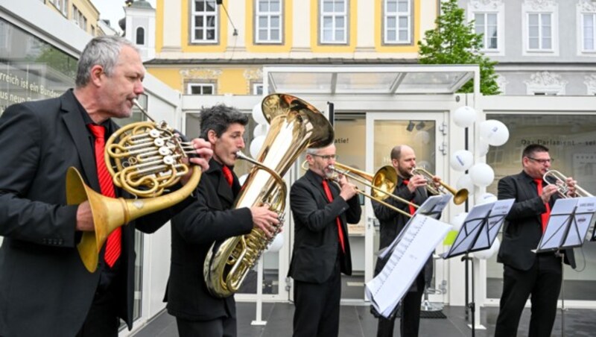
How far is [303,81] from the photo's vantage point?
7105 mm

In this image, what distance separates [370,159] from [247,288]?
2.63m

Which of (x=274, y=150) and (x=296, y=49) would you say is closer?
(x=274, y=150)

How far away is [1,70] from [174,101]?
3695 mm

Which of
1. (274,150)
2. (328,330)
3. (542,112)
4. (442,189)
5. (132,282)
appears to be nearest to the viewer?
(132,282)

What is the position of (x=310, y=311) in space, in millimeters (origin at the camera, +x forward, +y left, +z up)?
(3906, -93, -1080)

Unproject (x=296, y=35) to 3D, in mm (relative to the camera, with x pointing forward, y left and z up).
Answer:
(26922, 97, 6940)

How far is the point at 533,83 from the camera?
2700 cm

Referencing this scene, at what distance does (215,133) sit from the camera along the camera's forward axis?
2.95m

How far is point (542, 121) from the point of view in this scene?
767cm

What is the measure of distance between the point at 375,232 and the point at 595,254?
3.55m

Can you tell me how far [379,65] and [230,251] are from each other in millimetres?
4157

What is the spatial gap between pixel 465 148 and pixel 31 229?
6.38 m

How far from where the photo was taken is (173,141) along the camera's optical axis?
1955 mm

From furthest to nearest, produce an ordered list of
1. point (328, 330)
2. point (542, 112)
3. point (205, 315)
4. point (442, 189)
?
point (542, 112) → point (442, 189) → point (328, 330) → point (205, 315)

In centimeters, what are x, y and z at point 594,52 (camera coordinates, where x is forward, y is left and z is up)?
(2673, -1535, 600)

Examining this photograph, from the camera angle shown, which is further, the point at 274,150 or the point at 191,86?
the point at 191,86

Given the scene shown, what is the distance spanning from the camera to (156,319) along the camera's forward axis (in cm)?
632

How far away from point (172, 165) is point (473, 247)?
3.17 meters

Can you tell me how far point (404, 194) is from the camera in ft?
15.9

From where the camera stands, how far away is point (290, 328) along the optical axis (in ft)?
20.4

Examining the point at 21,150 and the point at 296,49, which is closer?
the point at 21,150

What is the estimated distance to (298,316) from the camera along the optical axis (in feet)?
13.0
